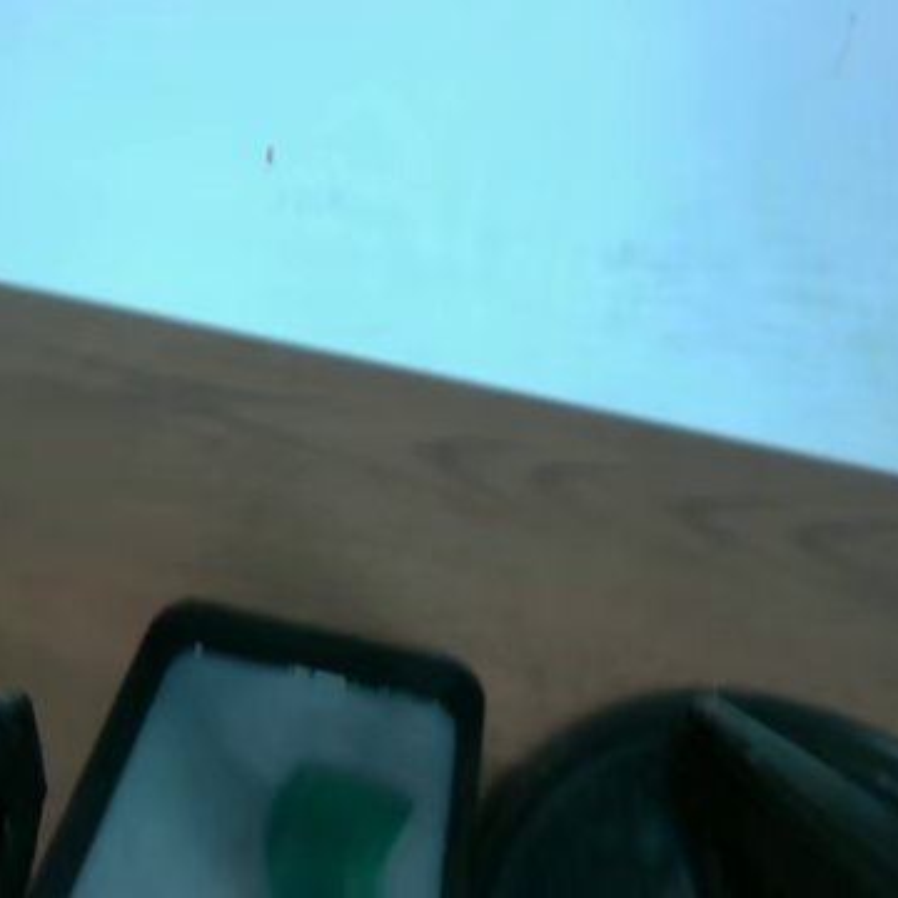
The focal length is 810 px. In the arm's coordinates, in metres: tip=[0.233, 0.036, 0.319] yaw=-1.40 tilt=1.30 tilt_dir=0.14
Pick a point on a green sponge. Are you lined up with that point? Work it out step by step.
Green sponge: pixel (337, 814)
Spot straight below the gripper: below the picture
Gap right in the picture ≈ 0.026 m
Gap up in the picture ≈ 0.123 m
Picture right, in the arm's axes = (cos(yaw), sin(yaw)) = (cos(-1.40), sin(-1.40)) = (0.170, -0.985)
Picture up, in the arm's axes = (-sin(yaw), cos(yaw)) = (0.985, 0.170)
Move = gap right × picture right + gap up × picture up = 0.026 × (0.170, -0.985) + 0.123 × (0.985, 0.170) = (0.126, -0.005) m
New position = tip + move = (0.233, 0.036) + (0.126, -0.005) = (0.359, 0.031) m
Length of the move = √(0.126² + (-0.005)²) = 0.126 m
Lined up (within 0.02 m)? 0.126 ≥ 0.02, so no
